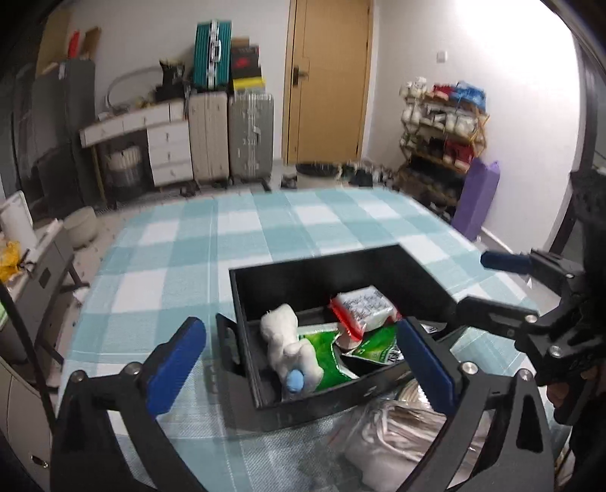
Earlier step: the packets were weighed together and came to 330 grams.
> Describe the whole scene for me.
A table with a light blue and white checked cloth holds an open black container with a white plush toy and some shiny packets in it, and a clear bag of pale cords lies nearby. Behind the table are suitcases, a white set of drawers, a wooden door and a shoe rack. Gripper fingers with blue pads reach in from the bottom, and another gripper shows on the right.
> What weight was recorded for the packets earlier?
The packets were recorded as weighing 330 grams.
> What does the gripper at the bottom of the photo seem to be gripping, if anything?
Nothing that can be seen
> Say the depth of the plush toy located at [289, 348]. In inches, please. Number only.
6.3
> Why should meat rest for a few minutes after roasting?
Resting helps the meat hold on to its juices when it is cut.
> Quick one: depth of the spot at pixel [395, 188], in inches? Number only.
72.0
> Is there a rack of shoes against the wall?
Yes, a rack with several pairs of shoes stands against the wall on the right.
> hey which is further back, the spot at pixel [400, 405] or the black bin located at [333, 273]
black bin located at [333, 273]
